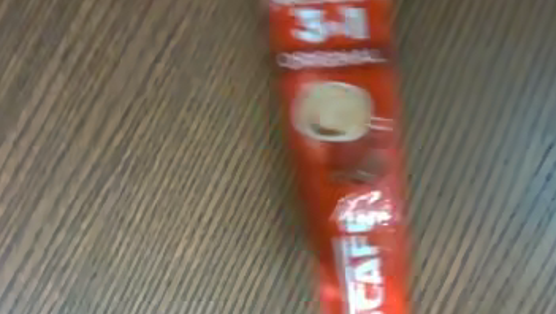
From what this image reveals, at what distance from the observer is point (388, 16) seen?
144 mm

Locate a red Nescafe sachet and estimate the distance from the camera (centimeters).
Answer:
(344, 197), 13.0 centimeters

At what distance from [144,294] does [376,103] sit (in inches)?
3.24

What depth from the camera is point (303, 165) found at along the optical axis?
133mm

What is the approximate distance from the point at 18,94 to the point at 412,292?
123mm

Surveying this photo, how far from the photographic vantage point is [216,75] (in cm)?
14.6

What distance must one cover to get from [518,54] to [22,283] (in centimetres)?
15.4

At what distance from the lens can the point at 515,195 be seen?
0.143 meters

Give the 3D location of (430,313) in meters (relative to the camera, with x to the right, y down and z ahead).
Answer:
(0.044, 0.045, 0.142)

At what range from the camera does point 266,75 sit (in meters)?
0.146

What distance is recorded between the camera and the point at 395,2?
0.144 meters

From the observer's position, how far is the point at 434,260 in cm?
14.3

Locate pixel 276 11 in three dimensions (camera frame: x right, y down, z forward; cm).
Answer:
(0.0, -3.7, 13.4)

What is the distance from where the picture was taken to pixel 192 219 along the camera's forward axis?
14.5cm

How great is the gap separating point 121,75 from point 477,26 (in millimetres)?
101
